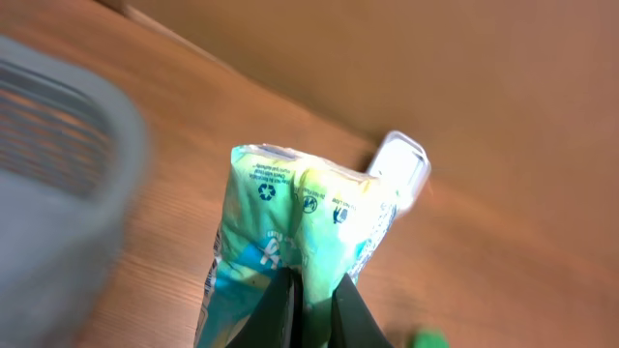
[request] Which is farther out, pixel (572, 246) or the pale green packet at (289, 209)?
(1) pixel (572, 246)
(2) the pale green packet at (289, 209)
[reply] 1
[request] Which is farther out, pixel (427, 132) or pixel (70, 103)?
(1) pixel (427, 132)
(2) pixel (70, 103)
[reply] 1
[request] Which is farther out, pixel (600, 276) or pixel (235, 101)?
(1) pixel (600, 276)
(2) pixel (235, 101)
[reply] 1
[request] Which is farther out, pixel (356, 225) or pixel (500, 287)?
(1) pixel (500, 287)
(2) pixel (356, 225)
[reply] 1
